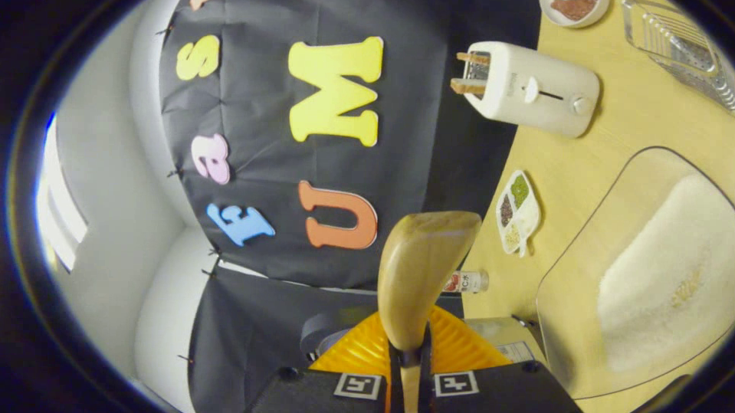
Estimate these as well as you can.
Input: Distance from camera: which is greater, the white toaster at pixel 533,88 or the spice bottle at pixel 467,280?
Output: My answer is the spice bottle.
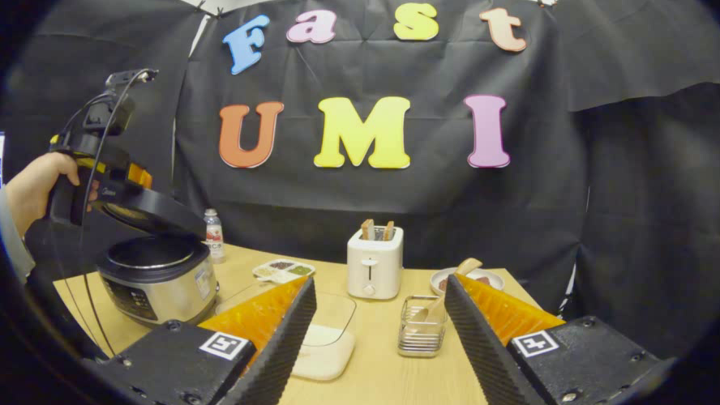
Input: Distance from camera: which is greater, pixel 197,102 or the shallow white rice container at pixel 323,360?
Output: My answer is pixel 197,102.
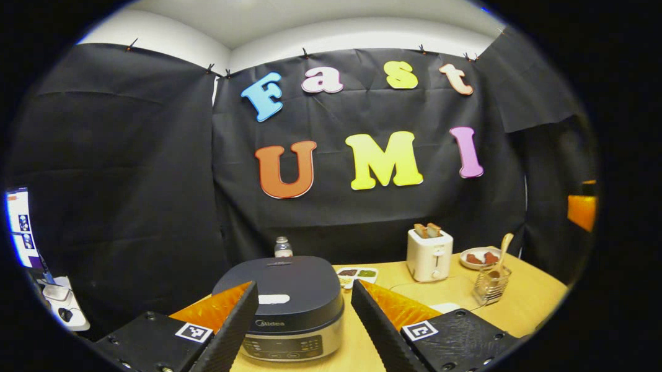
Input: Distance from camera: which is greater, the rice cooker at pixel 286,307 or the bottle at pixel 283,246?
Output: My answer is the bottle.
